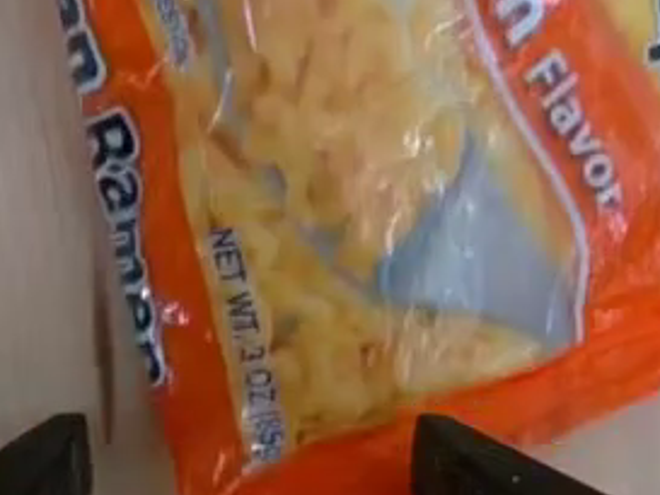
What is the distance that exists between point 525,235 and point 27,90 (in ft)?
0.232

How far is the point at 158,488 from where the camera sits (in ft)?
0.355

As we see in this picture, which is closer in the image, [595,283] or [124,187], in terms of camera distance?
[124,187]

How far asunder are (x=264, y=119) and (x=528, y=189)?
0.037 metres

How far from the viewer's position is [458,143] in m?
0.105

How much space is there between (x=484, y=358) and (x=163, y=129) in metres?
0.053

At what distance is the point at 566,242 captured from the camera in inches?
4.50

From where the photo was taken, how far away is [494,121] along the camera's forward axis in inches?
4.21

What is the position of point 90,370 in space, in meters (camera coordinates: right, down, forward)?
(-0.034, 0.017, 0.105)

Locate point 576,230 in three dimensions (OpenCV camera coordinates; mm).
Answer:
(32, -2, 115)

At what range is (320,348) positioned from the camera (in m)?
0.101

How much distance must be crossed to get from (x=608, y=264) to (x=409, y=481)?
0.041 m

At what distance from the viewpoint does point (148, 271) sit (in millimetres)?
97

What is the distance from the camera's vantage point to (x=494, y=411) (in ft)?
0.384

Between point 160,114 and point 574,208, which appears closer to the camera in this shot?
point 160,114

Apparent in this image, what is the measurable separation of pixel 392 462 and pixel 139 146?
5.5cm

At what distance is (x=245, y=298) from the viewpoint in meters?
0.098

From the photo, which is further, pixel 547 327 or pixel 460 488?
pixel 547 327

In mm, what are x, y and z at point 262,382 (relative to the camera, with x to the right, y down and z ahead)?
(-9, 17, 100)

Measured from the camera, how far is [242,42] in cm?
9.4
